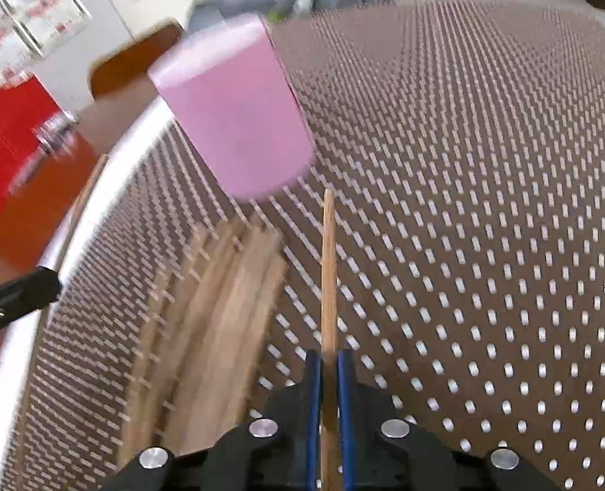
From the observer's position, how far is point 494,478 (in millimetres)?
56

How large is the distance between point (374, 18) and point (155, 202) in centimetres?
41.8

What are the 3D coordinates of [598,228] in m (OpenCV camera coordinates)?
(0.180, -0.015, 0.161)

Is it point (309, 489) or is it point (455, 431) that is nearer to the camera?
point (309, 489)

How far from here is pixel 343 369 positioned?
10.9cm

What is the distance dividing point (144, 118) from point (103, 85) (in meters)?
0.671

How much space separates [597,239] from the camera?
0.518ft

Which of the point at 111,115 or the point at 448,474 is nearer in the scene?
the point at 448,474

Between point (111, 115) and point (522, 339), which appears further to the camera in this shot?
point (111, 115)

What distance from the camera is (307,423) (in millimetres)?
85

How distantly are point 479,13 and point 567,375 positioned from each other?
0.507m

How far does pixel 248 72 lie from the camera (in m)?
0.205

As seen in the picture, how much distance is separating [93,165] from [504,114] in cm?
53.1

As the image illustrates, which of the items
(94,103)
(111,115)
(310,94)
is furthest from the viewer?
(94,103)

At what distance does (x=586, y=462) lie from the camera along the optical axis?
96 mm

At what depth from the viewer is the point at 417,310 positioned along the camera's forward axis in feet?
0.575

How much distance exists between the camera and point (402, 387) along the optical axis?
6.04 inches

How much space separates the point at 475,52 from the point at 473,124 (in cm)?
15.0

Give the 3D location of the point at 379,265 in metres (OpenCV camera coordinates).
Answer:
(0.044, 0.011, 0.200)

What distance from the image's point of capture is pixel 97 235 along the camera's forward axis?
13.14 inches

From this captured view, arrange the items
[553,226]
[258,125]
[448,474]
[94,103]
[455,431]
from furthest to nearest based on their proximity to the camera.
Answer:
[94,103] > [258,125] > [553,226] > [455,431] > [448,474]

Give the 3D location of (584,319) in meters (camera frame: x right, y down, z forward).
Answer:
(0.143, 0.035, 0.137)

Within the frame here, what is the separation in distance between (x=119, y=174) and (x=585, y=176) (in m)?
0.476
